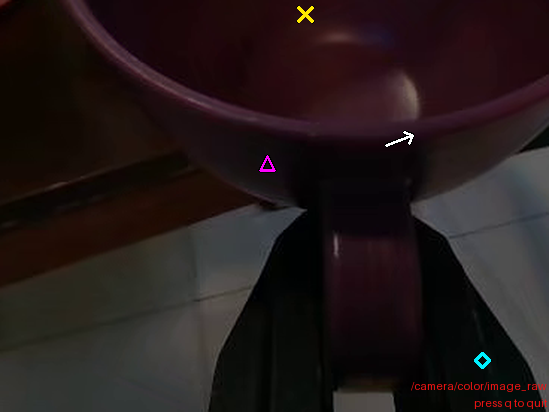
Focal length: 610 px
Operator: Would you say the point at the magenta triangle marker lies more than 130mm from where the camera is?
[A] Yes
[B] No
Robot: [B]
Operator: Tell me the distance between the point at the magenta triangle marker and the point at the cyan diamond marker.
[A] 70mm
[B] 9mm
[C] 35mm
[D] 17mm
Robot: [C]
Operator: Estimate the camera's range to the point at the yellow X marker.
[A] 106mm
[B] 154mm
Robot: [B]
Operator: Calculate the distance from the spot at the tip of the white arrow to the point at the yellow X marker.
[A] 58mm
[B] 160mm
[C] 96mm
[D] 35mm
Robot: [C]
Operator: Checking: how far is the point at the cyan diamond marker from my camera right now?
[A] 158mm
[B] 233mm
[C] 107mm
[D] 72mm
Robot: [D]
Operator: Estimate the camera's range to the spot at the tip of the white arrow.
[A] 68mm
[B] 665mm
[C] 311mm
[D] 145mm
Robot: [A]
